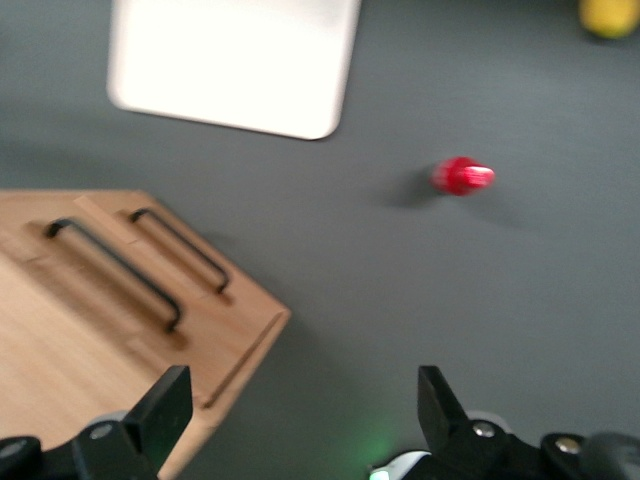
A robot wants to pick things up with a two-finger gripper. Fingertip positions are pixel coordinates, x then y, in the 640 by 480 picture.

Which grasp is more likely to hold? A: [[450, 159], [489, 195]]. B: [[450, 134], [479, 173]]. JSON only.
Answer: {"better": "A", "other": "finger_hits_object"}

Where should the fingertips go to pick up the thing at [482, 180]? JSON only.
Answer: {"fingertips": [[455, 156], [482, 201]]}

